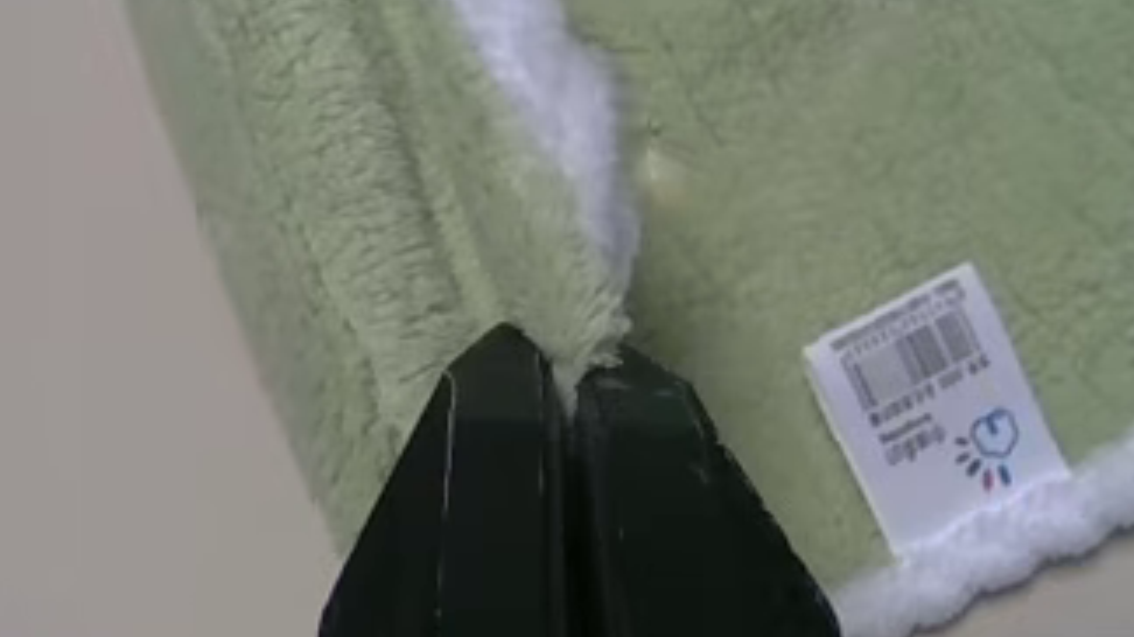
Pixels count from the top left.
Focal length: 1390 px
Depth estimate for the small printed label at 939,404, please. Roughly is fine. approx. 0.17 m
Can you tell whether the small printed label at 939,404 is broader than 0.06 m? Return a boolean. false
